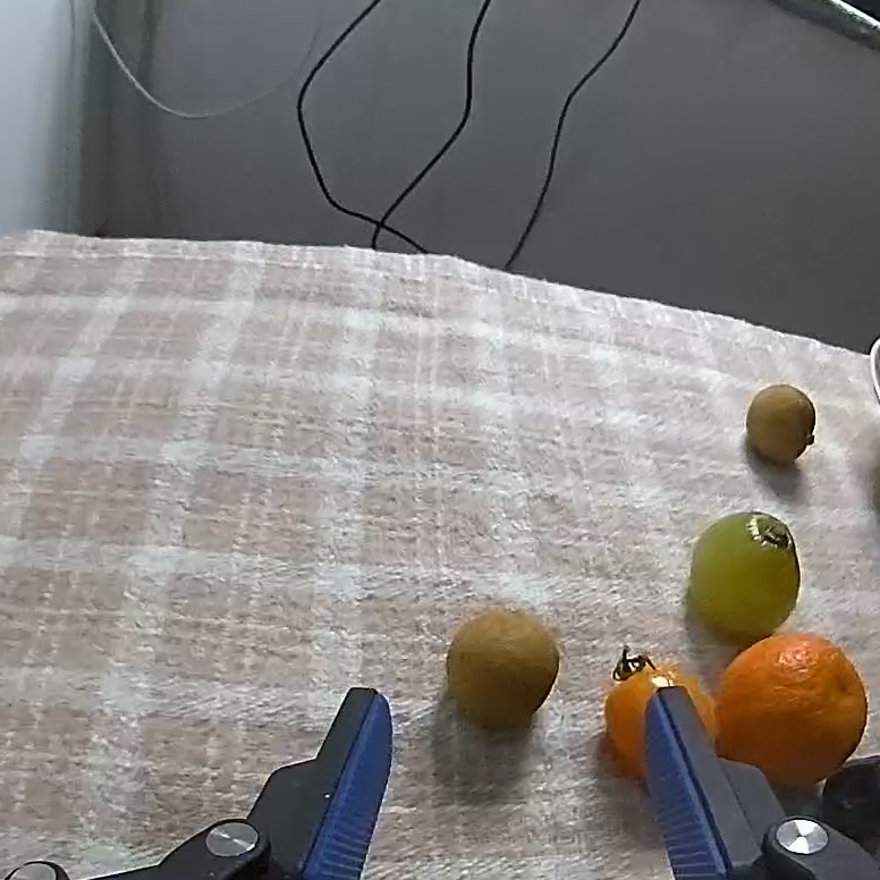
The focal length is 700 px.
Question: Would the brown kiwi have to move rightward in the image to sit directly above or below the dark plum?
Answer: yes

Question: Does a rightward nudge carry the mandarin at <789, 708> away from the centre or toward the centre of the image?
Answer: away from the centre

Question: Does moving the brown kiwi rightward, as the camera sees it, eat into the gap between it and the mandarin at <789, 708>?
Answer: yes

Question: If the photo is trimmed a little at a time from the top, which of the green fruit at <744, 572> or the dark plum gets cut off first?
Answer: the green fruit

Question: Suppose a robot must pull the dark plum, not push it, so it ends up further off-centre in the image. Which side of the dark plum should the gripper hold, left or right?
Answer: right

